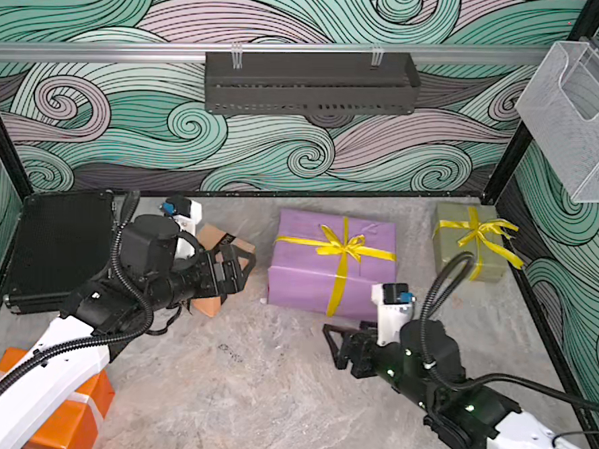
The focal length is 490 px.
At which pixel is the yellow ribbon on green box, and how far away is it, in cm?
(483, 233), 106.2 cm
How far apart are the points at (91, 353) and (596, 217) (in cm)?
94.7
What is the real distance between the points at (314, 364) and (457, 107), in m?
0.654
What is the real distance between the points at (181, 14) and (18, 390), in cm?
75.1
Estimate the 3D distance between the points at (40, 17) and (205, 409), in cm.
79.9
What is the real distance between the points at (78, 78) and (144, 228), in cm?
61.1
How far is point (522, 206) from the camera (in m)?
1.160
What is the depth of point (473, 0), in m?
0.917
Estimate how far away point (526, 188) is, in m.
1.137
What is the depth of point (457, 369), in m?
0.613
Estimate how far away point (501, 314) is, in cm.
101.8
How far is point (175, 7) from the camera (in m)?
0.930
